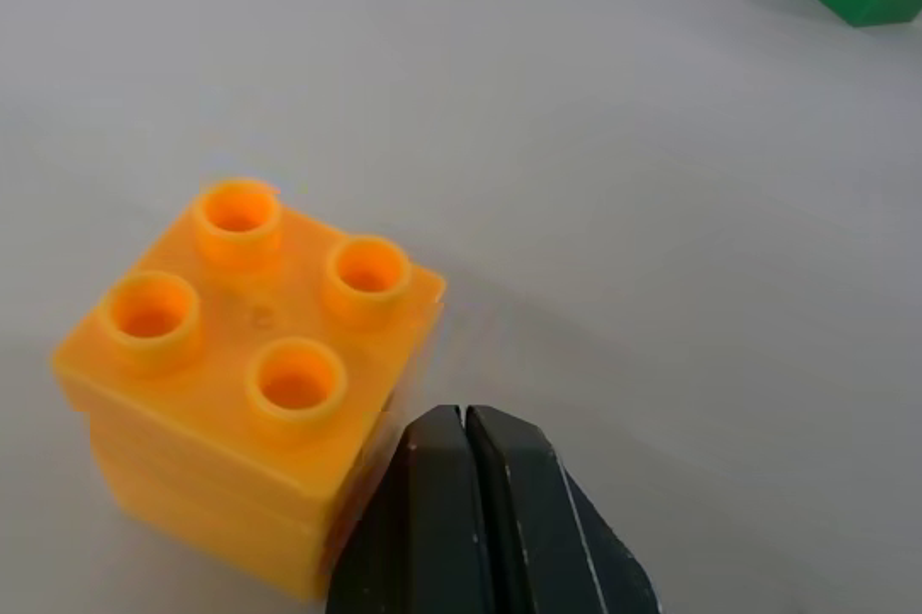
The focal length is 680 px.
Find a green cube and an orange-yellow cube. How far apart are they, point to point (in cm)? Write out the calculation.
Green cube: at (865, 0), depth ≈ 21.3 cm
Orange-yellow cube: at (237, 375), depth ≈ 7.5 cm
Gap in the image plane ≈ 20.5 cm
Depth gap = 21.3 - 7.5 = 13.8 cm
Total distance = sqrt(gap in the image plane^2 + depth gap^2) = sqrt(20.5^2 + 13.8^2) = 24.7 cm
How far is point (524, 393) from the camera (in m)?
0.120
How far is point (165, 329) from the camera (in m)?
0.078
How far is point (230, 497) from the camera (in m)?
0.079
